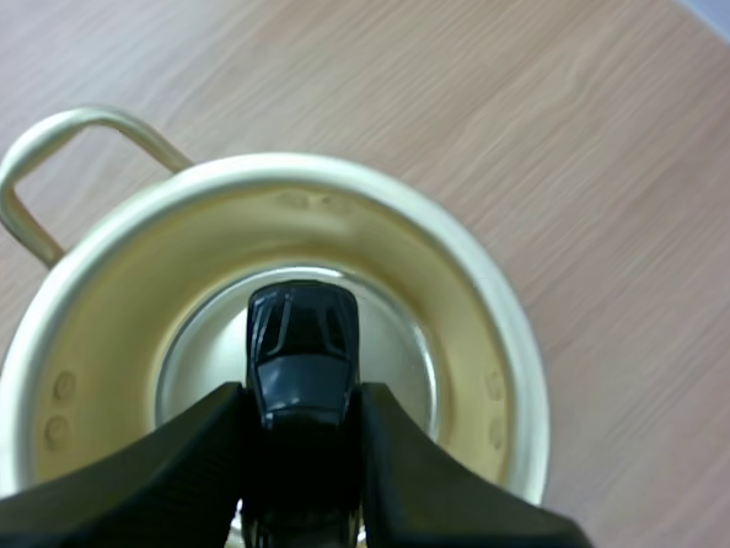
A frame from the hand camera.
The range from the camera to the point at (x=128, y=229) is 15.1 cm.
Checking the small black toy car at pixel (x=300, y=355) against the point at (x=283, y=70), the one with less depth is the small black toy car at pixel (x=300, y=355).
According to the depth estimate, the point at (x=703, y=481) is 20.7 cm from the camera.
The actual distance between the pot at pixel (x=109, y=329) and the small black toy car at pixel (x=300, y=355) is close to 9.8 cm.
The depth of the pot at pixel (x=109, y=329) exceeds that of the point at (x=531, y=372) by 2.5 cm.
